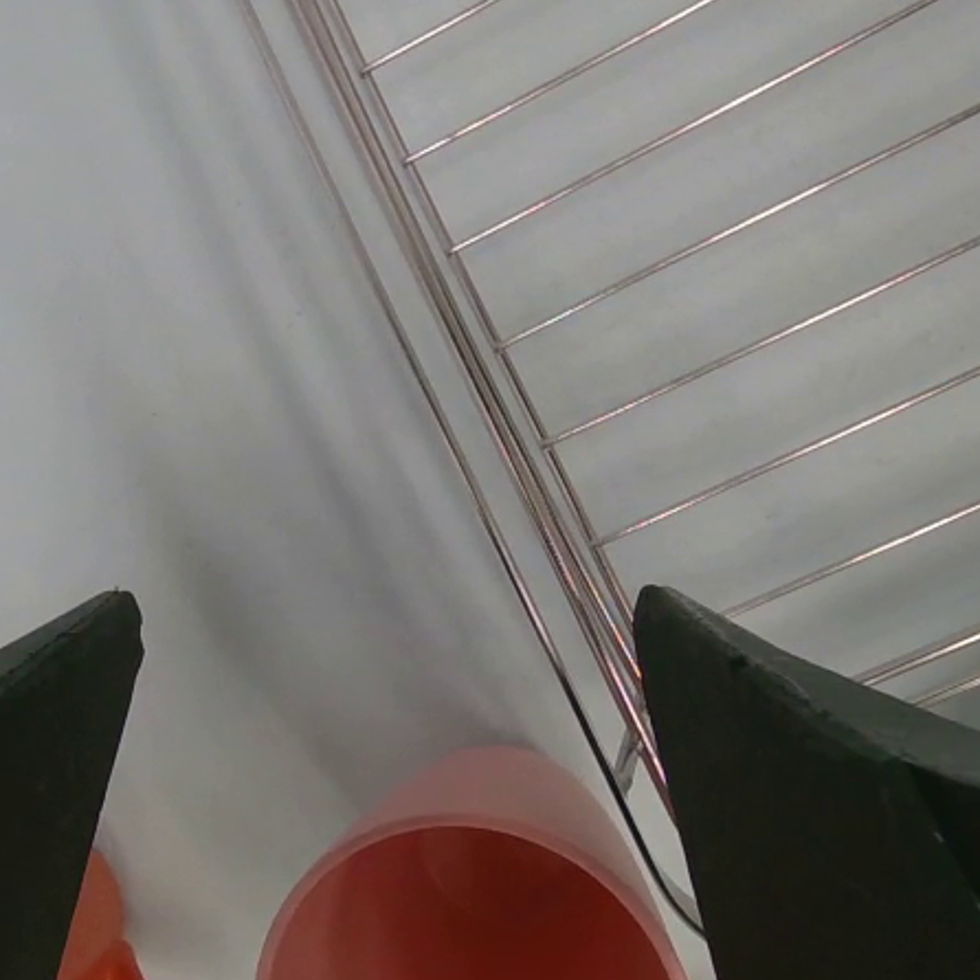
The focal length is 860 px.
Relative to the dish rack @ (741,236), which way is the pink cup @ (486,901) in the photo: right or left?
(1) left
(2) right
1
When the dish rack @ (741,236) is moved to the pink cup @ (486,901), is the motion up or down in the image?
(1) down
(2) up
1
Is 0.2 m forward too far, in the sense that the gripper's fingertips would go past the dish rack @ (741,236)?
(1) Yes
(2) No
1
